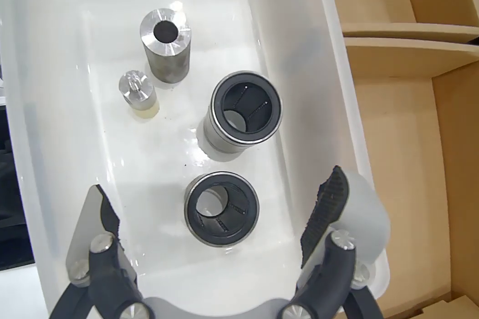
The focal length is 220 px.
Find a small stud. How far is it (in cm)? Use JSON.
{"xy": [137, 89], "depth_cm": 16.4}
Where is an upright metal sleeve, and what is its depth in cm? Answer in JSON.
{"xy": [220, 213], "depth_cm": 20.9}
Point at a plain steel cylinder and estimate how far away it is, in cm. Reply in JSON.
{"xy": [165, 44], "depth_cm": 16.4}
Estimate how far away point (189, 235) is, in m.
0.216
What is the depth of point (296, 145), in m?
0.205
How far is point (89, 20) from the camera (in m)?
0.202
